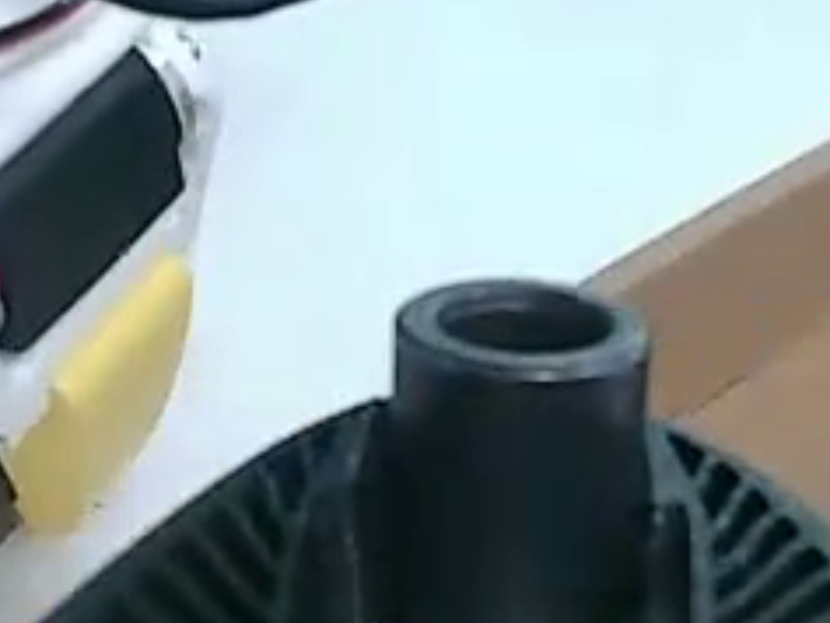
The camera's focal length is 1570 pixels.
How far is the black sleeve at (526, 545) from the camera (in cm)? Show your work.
Actual size ≈ 2.2 cm
Edge pixels: (368, 536), (651, 553)
Apparent size = sqrt((651 - 368)^2 + (553 - 536)^2) = 284 px
Distance = focal length * actual size / apparent size = 1570 * 2.2 / 284 = 12.2 cm
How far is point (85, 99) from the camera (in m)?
0.195
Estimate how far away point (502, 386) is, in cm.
11.4
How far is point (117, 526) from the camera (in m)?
0.247
